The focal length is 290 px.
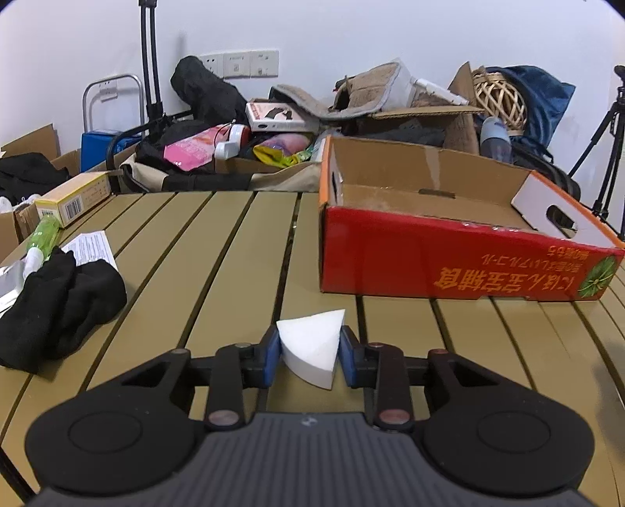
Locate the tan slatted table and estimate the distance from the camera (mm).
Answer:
[219, 254], 259 mm

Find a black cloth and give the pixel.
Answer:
(59,308)

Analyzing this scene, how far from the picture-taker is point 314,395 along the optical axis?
0.150 meters

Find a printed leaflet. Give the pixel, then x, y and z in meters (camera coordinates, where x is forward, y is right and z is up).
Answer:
(92,246), at (0.262, -0.246, 0.017)

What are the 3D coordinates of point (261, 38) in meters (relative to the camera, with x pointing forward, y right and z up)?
(0.686, -0.148, 0.675)

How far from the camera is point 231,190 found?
1.364ft

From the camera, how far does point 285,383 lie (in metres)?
0.156

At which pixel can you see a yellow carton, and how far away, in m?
[74, 197], 0.306 m

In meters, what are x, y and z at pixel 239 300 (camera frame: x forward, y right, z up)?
(0.212, -0.053, -0.030)

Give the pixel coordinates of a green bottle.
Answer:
[43,238]

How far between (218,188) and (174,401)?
1.301ft

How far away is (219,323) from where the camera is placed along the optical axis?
0.192 metres

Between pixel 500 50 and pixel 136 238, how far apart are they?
1114 mm

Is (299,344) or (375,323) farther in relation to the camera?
(375,323)

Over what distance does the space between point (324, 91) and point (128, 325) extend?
2.770 ft

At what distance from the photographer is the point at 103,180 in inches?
14.15

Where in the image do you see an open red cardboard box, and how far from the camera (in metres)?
(449, 269), 0.194 metres

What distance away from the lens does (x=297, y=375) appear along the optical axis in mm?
160

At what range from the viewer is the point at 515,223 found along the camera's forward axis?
0.339 metres

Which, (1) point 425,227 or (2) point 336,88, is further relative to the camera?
(2) point 336,88

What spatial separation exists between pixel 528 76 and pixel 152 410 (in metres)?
1.027

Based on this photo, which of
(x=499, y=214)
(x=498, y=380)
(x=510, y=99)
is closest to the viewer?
(x=498, y=380)

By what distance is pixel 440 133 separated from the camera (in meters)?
0.388
